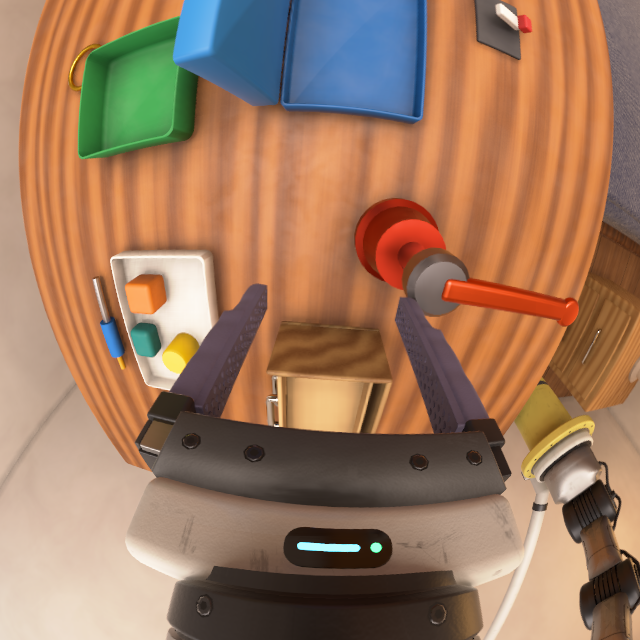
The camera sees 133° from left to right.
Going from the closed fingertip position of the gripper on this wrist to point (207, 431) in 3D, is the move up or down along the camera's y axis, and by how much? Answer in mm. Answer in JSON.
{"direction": "down", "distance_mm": 37}

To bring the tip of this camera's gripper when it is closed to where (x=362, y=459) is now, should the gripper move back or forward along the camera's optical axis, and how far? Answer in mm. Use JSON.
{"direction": "back", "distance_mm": 113}

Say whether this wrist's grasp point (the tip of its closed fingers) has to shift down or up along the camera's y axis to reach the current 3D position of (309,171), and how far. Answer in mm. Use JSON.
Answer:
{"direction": "up", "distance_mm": 137}

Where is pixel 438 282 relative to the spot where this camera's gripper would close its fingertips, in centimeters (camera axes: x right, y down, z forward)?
(6.5, -1.2, -1.1)

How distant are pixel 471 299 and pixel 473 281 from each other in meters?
0.01

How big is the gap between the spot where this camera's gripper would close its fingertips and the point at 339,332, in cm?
15.1

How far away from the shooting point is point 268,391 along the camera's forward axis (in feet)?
1.29

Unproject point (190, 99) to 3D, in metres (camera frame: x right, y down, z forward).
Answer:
(-0.129, -0.219, 0.191)

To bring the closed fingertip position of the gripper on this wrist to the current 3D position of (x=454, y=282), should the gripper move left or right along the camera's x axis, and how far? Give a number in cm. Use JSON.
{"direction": "right", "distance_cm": 7.5}

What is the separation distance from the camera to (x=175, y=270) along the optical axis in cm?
30.0

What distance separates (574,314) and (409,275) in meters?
0.16

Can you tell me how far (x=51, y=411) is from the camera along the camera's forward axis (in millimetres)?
1028

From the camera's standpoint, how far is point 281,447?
0.185 ft

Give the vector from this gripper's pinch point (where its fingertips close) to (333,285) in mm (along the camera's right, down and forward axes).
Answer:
(7, -28, 139)

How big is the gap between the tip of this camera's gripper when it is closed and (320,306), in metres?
0.15

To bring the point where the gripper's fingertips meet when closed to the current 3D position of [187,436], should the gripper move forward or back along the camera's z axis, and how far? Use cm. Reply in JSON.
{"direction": "back", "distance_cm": 11.3}

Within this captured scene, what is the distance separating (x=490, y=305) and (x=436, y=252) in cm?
5.4

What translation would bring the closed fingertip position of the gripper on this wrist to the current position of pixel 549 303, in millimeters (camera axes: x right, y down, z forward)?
(165, -2, -11)

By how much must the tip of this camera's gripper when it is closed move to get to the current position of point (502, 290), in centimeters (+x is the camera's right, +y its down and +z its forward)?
(11.4, -0.9, -1.2)

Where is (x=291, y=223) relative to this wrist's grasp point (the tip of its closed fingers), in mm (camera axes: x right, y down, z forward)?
(-38, -90, 106)
